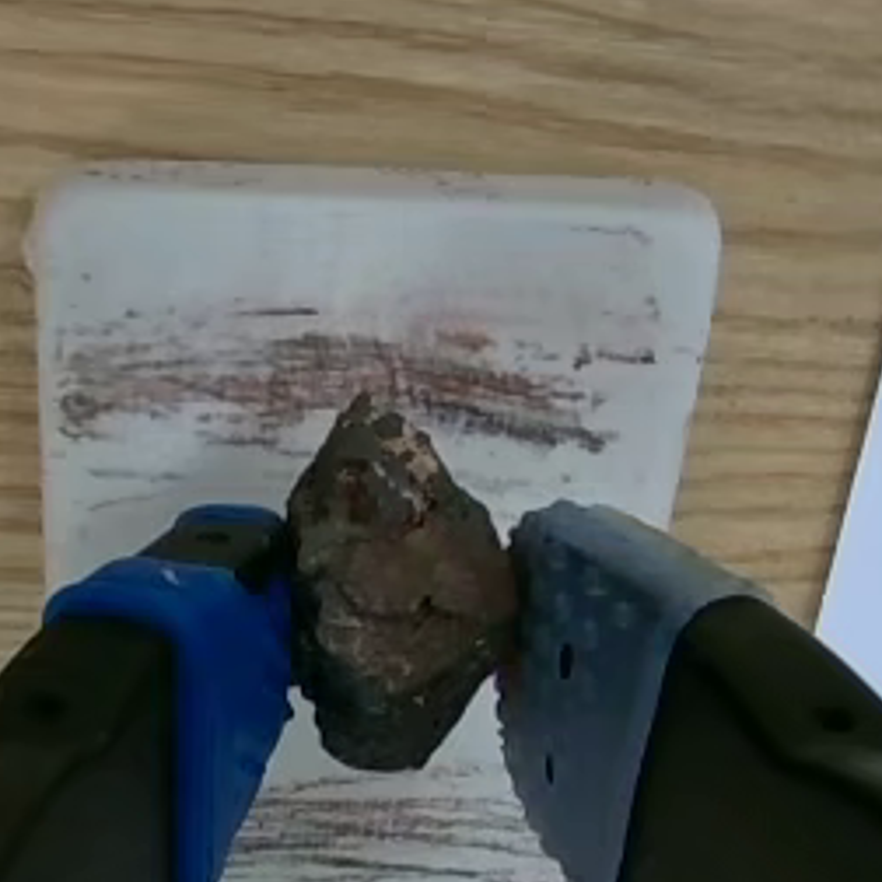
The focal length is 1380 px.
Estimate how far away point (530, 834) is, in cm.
15.4
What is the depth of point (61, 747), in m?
0.099
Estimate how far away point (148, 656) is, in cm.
11.1
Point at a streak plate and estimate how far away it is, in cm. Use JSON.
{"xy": [365, 379], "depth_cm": 12.7}
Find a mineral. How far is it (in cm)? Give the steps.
Location: (393, 544)
Opposite edges: (294, 589), (511, 576)
Apparent size = sqrt((511 - 294)^2 + (589 - 576)^2) = 217 px
Real size ≈ 2.2 cm
Depth = focal length * real size / apparent size = 1380 * 2.2 / 217 = 14.0 cm
